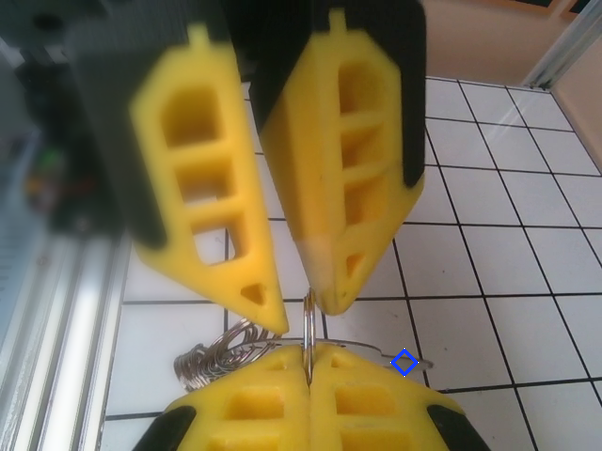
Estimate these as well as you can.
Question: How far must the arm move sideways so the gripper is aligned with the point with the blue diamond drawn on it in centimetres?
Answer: Right: 10.4 cm

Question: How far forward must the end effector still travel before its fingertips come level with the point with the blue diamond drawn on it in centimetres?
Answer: Roughly 21.2 cm

